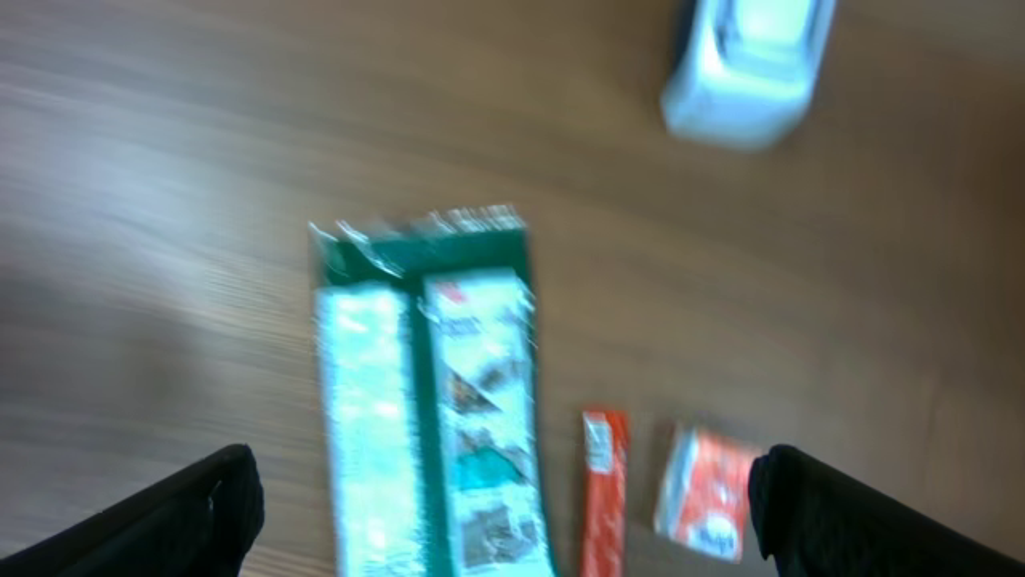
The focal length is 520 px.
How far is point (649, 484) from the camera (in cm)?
36.3
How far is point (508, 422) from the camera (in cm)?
34.4
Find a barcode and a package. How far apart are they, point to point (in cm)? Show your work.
Barcode: pixel (596, 427), depth ≈ 36.1 cm
Package: pixel (425, 297), depth ≈ 35.0 cm
Gap across the image ≈ 14.8 cm
Depth gap = 36.1 − 35.0 = 1.1 cm
Straight-line distance = √(gap across the image² + depth gap²) = √(14.8² + 1.1²) = 14.8 cm
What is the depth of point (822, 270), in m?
0.408
